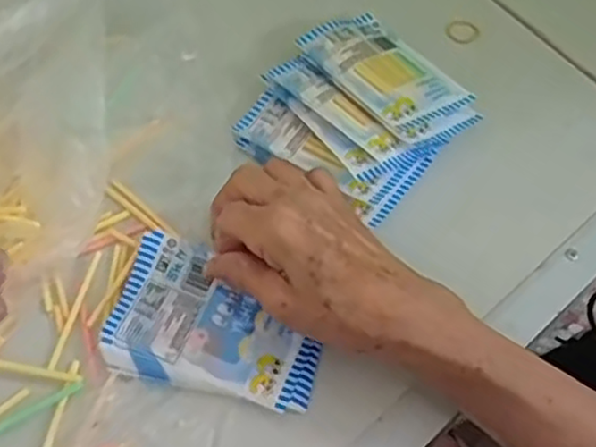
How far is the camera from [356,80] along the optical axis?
42.8 centimetres

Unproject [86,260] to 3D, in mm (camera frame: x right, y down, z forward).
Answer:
(-120, 21, 390)

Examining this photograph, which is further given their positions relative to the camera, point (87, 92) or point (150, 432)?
point (87, 92)

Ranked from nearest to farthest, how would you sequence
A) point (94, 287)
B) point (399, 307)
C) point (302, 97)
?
point (399, 307), point (94, 287), point (302, 97)

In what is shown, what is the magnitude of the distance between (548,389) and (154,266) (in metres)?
0.209

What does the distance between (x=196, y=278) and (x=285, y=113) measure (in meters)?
0.121

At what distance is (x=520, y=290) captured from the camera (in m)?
0.394

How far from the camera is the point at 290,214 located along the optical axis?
330 millimetres

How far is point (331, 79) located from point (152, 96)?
11.6cm

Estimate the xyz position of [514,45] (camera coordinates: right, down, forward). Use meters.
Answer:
(0.141, -0.117, 0.463)

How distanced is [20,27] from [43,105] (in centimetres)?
4.6

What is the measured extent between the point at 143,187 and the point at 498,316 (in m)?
0.214

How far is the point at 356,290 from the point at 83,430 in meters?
0.153

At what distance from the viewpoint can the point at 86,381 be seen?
35.5cm

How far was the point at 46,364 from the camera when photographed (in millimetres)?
359

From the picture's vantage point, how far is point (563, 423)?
316mm

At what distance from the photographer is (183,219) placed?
0.397 meters

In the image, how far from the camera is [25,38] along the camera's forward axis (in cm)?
38.9

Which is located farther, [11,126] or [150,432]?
[11,126]

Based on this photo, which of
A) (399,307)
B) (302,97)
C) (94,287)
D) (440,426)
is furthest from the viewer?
(302,97)

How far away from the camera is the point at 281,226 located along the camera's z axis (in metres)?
0.324

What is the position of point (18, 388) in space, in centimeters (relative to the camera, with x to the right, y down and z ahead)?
(-14.4, 8.5, 35.4)

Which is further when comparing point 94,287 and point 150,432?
point 94,287
